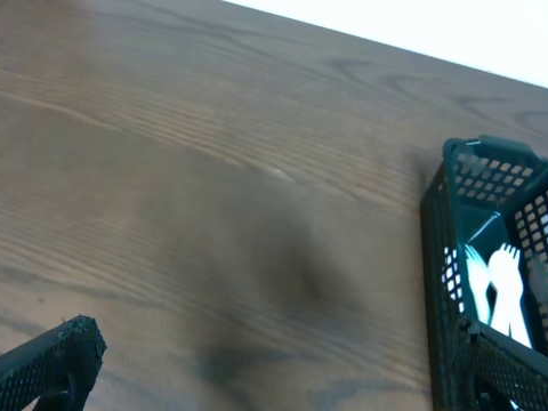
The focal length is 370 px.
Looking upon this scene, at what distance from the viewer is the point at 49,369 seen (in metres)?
0.076

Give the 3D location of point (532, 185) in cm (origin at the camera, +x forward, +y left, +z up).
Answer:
(39.4, -27.5, 2.1)

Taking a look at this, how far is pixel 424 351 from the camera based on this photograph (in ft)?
1.111

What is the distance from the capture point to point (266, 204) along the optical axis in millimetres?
407

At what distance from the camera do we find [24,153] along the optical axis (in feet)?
1.328

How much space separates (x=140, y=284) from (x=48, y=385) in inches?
10.81

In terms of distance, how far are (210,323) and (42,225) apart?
19.3 centimetres

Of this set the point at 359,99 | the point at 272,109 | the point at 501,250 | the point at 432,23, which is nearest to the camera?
the point at 501,250

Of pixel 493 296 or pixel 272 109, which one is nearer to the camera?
pixel 493 296

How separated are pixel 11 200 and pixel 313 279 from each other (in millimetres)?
314

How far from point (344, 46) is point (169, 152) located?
0.352m

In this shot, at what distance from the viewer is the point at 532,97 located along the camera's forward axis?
589 millimetres

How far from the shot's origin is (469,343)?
0.085m

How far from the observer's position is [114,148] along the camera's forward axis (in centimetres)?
42.4

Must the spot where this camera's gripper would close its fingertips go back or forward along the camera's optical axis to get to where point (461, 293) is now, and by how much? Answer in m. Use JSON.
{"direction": "forward", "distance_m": 0.198}

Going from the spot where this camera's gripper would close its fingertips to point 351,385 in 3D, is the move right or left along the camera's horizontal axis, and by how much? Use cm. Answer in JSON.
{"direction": "right", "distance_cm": 6.7}

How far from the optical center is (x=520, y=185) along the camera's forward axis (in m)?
0.401

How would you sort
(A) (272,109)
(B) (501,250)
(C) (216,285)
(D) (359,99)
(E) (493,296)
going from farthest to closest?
(D) (359,99)
(A) (272,109)
(B) (501,250)
(E) (493,296)
(C) (216,285)

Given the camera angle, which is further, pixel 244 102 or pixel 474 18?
pixel 474 18

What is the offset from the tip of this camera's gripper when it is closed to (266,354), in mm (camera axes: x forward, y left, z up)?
(223, 5, -94)

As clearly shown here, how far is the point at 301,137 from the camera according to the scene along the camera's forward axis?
1.549 ft

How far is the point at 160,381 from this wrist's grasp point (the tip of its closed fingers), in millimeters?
245

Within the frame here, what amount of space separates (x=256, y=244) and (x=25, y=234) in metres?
0.223

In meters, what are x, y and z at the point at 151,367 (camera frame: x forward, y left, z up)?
(0.301, 0.101, -0.132)

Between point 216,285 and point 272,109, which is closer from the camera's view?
point 216,285

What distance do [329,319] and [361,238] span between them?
99 mm

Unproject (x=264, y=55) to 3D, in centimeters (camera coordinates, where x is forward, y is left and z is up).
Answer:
(56.3, 1.5, 22.8)
